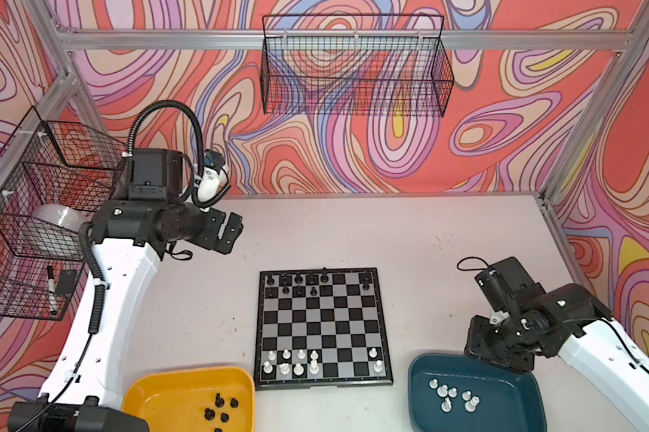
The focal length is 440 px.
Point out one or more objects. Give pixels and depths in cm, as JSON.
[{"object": "black white chess board", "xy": [316, 327], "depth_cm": 95.6}]
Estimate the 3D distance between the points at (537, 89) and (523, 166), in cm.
24.3
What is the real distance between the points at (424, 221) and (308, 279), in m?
0.385
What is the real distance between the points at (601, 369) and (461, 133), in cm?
78.1
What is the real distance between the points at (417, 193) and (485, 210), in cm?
20.6
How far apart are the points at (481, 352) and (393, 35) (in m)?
0.648
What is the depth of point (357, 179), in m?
1.251
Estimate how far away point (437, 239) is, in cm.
114.9
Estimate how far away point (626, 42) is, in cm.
93.1
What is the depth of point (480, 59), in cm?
99.7
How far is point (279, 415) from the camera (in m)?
0.862
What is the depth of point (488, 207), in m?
1.286
